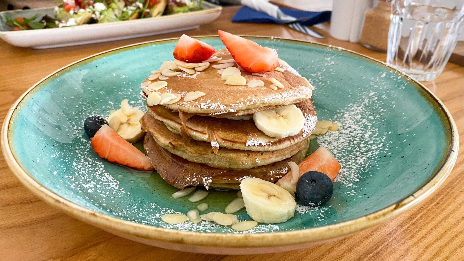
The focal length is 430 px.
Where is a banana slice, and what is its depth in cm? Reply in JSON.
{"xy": [267, 201], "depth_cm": 21.5}
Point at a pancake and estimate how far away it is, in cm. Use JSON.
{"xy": [235, 93], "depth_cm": 23.3}
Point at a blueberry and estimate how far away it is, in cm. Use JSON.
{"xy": [314, 188], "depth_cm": 21.8}
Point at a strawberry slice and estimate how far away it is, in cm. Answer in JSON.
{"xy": [315, 165], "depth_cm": 24.9}
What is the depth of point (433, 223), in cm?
21.9
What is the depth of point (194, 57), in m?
0.269
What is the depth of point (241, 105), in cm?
22.6
